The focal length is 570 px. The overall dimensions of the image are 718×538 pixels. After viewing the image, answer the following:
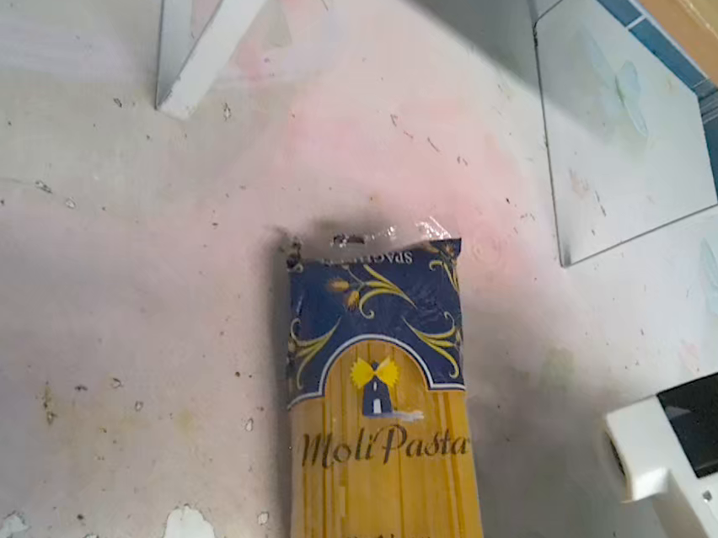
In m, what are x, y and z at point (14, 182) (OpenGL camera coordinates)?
(-0.120, 0.026, -0.220)

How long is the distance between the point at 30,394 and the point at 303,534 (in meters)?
0.103

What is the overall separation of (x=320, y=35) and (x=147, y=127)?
12.4 centimetres

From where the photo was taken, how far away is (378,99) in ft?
1.162

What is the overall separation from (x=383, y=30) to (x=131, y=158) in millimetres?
192

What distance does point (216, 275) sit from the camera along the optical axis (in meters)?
0.252

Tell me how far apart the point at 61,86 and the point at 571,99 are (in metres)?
0.403

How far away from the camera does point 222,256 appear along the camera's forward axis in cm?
25.7

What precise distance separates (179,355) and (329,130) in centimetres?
14.5

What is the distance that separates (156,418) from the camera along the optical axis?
0.216 m

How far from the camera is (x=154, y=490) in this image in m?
0.206

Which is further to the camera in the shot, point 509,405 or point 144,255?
point 509,405

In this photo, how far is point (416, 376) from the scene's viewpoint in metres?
0.223

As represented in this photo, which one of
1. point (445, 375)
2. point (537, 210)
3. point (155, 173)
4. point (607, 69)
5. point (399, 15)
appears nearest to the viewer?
point (445, 375)

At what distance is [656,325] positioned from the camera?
1.592 ft

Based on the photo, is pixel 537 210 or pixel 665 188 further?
pixel 665 188

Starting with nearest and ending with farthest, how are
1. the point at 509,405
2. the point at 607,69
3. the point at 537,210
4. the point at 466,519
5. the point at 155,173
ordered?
the point at 466,519
the point at 155,173
the point at 509,405
the point at 537,210
the point at 607,69

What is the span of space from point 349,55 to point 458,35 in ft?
0.375

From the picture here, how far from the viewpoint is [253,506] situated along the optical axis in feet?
0.735

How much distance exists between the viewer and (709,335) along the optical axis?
55.0 cm

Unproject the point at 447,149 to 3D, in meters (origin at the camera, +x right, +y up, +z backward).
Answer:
(0.058, 0.068, -0.378)

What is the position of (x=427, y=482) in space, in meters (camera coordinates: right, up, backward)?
(0.026, -0.076, -0.204)

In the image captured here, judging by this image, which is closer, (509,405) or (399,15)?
(509,405)
